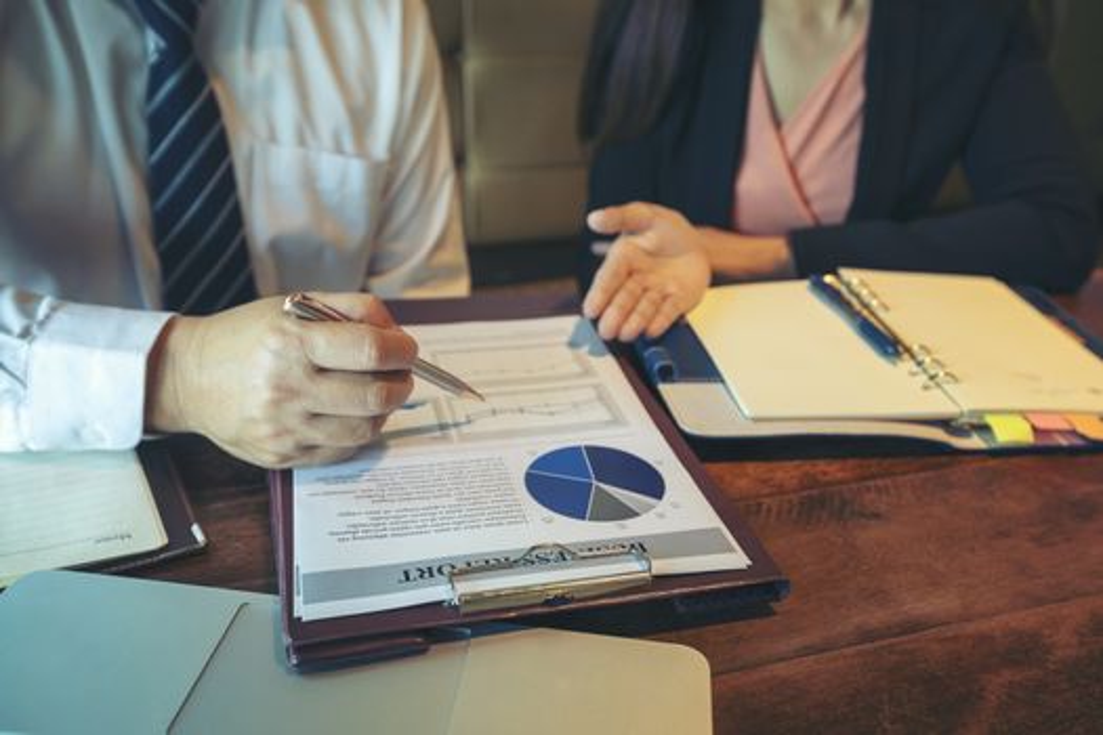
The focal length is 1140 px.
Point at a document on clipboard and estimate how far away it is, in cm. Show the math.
Position in the image: (503, 498)
Edges: (276, 544), (696, 460)
Span in the image = sqrt((696 - 276)^2 + (544 - 460)^2) = 428 px
Real span ≈ 21.0 cm
Depth = focal length * real span / span in the image = 1140 * 21.0 / 428 = 55.9 cm
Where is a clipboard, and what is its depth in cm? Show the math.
Position in the image: (517, 599)
Edges: (278, 578), (736, 515)
Span in the image = sqrt((736 - 278)^2 + (578 - 515)^2) = 462 px
Real span ≈ 20.5 cm
Depth = focal length * real span / span in the image = 1140 * 20.5 / 462 = 50.6 cm
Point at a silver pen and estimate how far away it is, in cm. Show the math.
Position in the image: (419, 368)
Edges: (288, 297), (484, 400)
Span in the image = sqrt((484 - 288)^2 + (400 - 297)^2) = 221 px
Real span ≈ 11.2 cm
Depth = focal length * real span / span in the image = 1140 * 11.2 / 221 = 57.8 cm
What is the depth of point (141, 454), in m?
0.617
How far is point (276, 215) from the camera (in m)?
0.897
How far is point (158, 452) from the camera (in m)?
0.619
